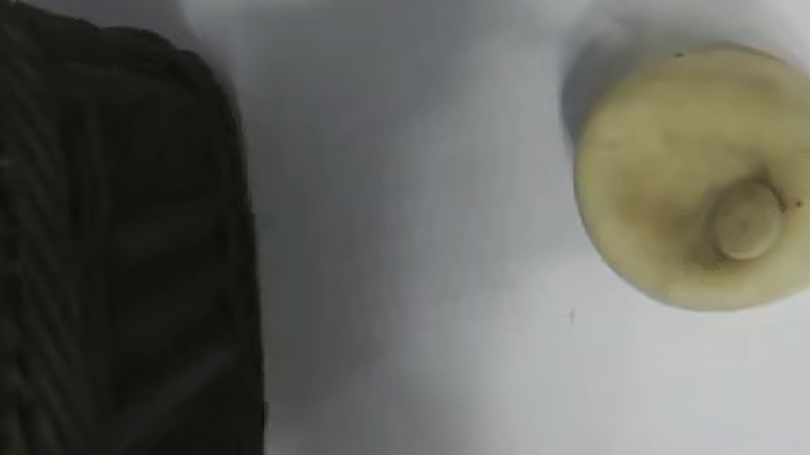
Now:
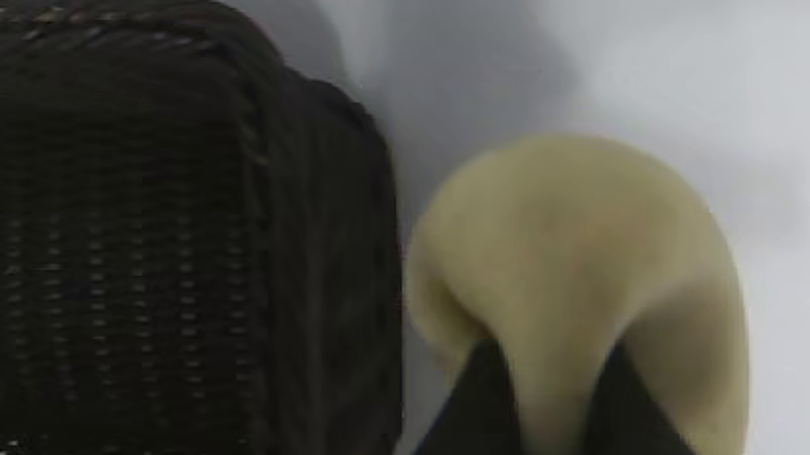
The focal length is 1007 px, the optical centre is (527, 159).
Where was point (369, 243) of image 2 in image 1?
[199, 226]
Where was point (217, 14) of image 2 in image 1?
out of view
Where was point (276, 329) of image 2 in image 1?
[44, 365]
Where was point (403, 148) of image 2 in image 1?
[251, 102]
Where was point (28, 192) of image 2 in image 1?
out of view
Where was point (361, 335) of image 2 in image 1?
[190, 337]
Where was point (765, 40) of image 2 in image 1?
out of view
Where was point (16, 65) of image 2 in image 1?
out of view
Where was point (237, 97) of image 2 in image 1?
out of view
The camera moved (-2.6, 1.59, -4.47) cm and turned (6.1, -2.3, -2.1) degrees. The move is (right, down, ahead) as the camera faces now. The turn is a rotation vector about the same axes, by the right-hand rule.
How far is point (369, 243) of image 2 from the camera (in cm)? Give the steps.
Match in image 1: (199, 226)
Lens distortion: small
Corrected for the turn = (199, 226) rotated by (-6.1, 2.3, 2.1) degrees = (235, 322)
Parallax in x = 235 - 369 = -134 px
Pixels from centre = 235 - 527 = -292 px
Depth = (focal length * move right - pixels from centre * move ahead) / parallax = (1007 * (-2.6) - (-292) * (-4.47)) / (-134) = (-2618.2 - 1305.24) / (-134) = -3923.44 / (-134) = 29.3 cm
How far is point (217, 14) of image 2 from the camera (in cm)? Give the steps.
Match in image 1: out of view, so can't triangulate
Depth by eye ≈ 24.1 cm
